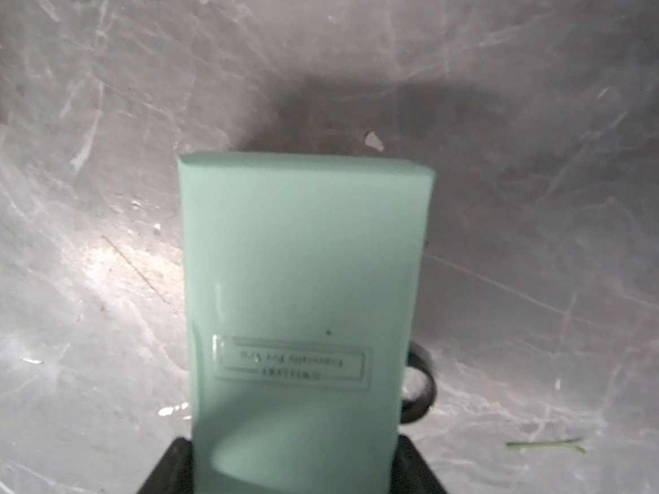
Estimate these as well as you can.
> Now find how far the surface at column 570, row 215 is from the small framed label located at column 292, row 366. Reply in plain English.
Measured point to point, the small framed label located at column 292, row 366 and the surface at column 570, row 215 are 0.095 m apart.
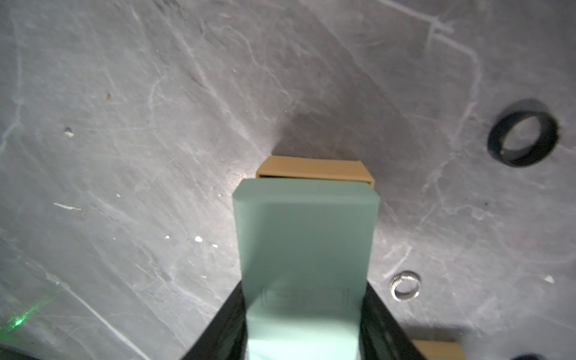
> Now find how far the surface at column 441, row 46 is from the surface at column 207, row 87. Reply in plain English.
Measured point to point, the surface at column 207, row 87 and the surface at column 441, row 46 are 0.106 m apart.
